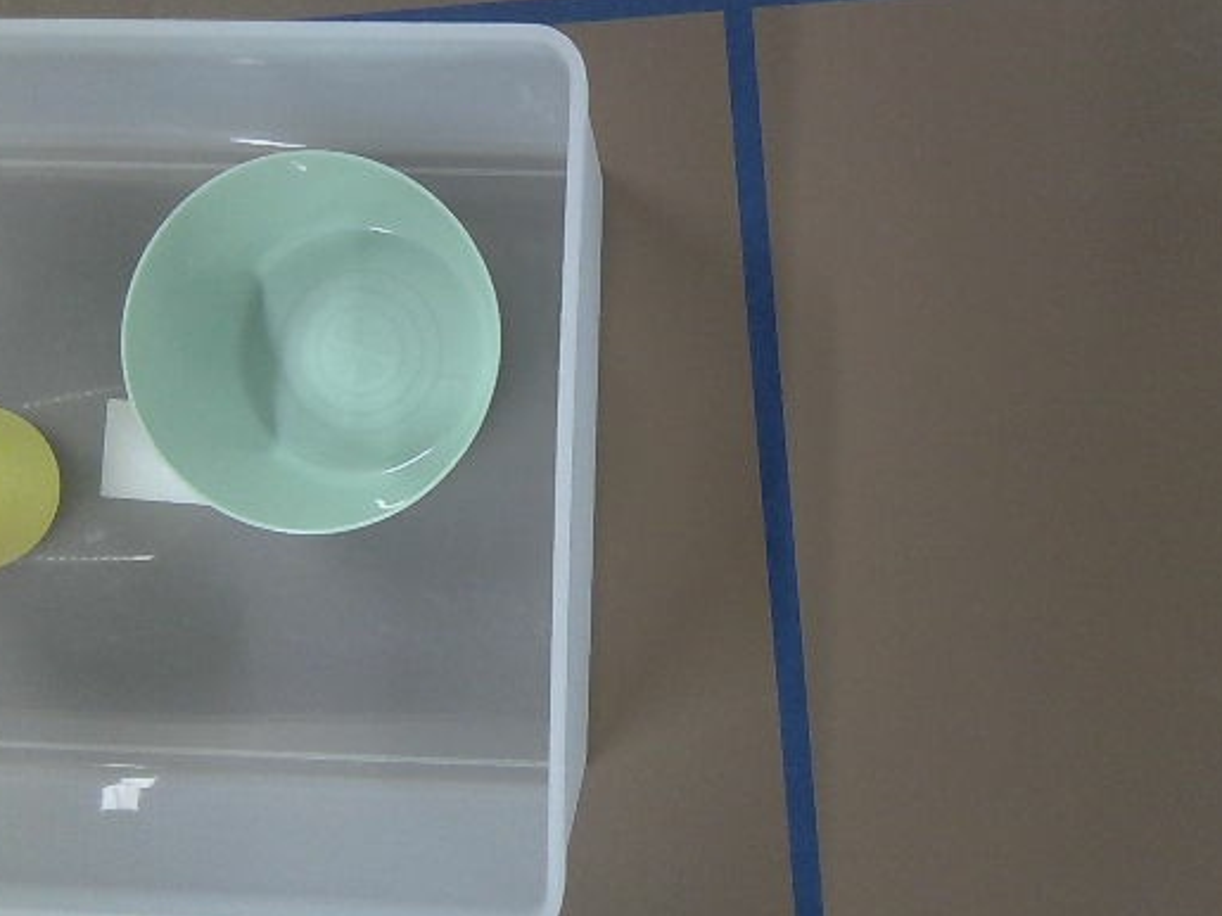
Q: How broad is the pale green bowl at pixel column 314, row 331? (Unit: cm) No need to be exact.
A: 12 cm
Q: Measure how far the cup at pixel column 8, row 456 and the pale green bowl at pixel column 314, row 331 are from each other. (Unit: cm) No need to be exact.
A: 10 cm
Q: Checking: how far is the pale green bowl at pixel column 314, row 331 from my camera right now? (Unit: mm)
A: 386 mm
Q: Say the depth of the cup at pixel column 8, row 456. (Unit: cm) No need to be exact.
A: 36 cm
